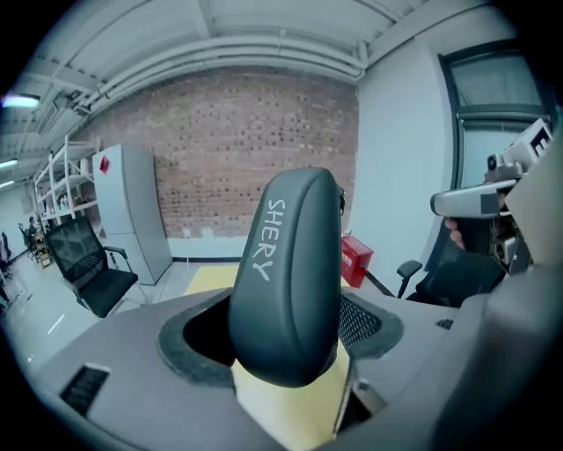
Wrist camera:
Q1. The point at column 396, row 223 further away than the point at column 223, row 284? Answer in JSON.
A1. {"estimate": true}

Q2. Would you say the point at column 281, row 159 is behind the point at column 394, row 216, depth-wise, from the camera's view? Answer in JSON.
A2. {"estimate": true}

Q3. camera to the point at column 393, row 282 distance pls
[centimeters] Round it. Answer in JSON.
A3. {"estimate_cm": 111}

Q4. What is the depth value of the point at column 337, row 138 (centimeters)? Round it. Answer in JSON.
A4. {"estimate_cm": 146}

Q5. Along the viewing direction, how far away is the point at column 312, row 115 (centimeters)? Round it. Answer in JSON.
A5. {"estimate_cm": 132}

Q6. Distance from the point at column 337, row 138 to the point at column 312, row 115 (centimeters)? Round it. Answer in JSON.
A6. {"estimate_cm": 42}

